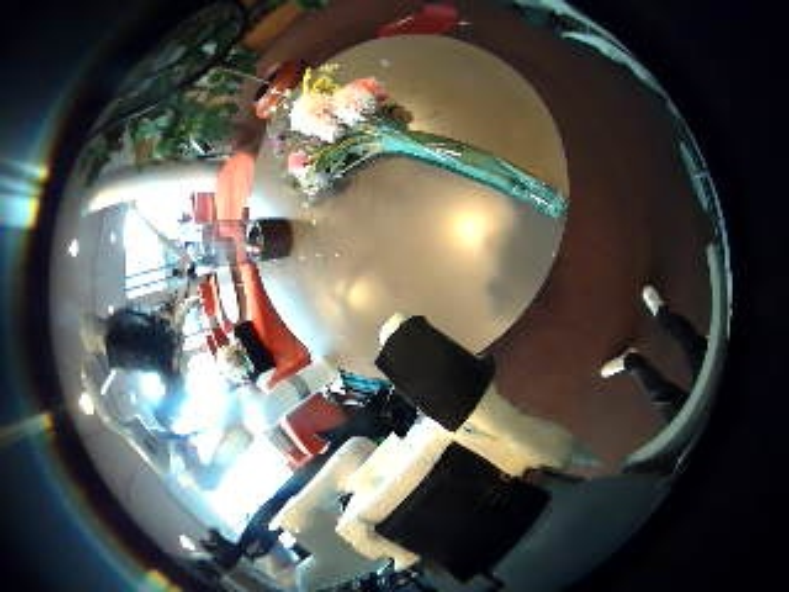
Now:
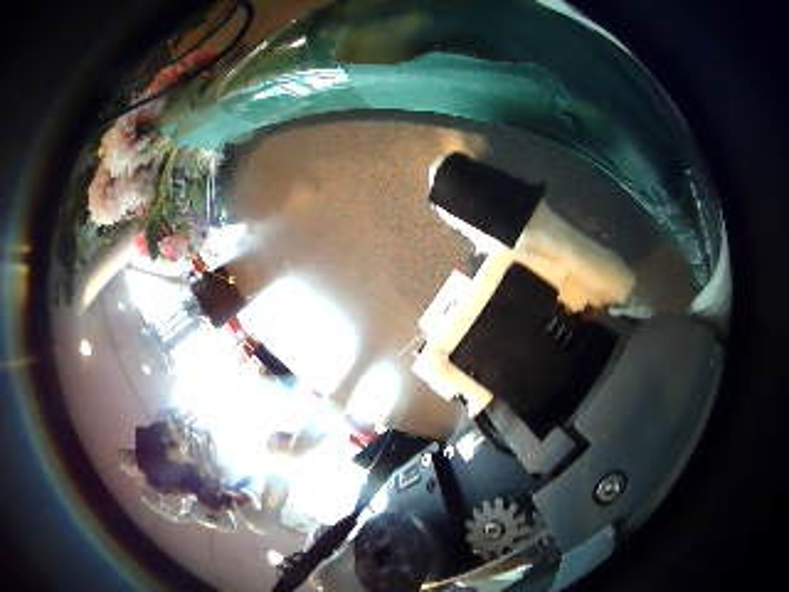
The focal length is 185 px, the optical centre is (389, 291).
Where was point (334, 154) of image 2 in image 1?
[434, 178]
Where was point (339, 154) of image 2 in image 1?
[436, 179]
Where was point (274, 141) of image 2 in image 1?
[408, 163]
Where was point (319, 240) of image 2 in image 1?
[412, 205]
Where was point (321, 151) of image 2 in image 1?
[430, 176]
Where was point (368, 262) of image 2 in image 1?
[433, 216]
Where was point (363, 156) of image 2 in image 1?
[444, 183]
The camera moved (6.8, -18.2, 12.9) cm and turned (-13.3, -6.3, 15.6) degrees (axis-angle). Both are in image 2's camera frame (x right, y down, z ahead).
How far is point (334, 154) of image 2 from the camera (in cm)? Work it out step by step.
Same point in image 1: (434, 178)
Lens distortion: too large to triangulate
Estimated depth: about 7.9 cm
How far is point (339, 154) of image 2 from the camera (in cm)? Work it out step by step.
Same point in image 1: (436, 179)
Lens distortion: too large to triangulate
Estimated depth: about 7.8 cm
